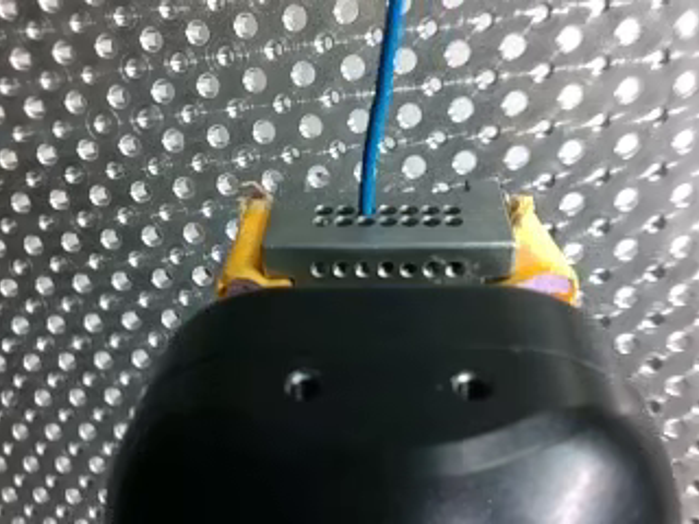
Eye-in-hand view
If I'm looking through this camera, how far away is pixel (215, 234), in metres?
Roughly 0.290 m

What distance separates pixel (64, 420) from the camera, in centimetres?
Roughly 34.2 cm

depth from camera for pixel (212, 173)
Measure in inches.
Roughly 11.0 in

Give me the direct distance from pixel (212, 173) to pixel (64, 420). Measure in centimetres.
Roughly 16.1 cm

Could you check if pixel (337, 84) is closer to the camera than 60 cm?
Yes

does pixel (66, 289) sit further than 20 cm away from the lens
Yes

